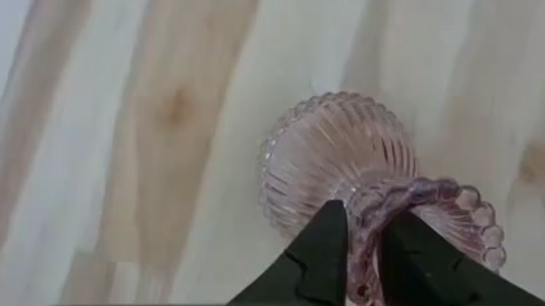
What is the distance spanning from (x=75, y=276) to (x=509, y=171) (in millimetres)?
190

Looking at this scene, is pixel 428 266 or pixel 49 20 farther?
pixel 49 20

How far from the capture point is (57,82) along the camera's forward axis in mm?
179

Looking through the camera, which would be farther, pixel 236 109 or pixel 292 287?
pixel 236 109

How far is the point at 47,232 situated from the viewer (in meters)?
0.185

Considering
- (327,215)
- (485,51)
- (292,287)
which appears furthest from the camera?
(485,51)

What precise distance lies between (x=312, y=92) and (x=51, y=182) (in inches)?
4.45

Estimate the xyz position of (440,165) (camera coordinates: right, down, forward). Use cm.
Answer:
(7.3, 0.5, 17.5)

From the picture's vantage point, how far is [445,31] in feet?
0.556

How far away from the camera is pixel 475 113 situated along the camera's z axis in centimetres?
17.2

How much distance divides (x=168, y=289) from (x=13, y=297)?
0.063 meters

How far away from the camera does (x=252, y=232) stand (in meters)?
0.181

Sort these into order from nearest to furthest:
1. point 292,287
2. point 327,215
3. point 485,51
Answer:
point 292,287 → point 327,215 → point 485,51

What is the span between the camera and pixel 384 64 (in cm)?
17.2

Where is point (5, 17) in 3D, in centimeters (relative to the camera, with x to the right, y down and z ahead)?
(-10.5, -5.4, 17.8)

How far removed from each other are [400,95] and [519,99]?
2.09 inches

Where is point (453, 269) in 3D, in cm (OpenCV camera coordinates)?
(3.0, 1.9, 6.7)

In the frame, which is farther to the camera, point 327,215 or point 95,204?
point 95,204

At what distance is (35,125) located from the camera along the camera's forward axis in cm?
18.1

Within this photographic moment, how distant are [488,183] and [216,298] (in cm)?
12.8

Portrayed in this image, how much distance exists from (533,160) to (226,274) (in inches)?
5.63

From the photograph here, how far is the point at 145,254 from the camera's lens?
0.184m

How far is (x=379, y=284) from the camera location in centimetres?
9.5
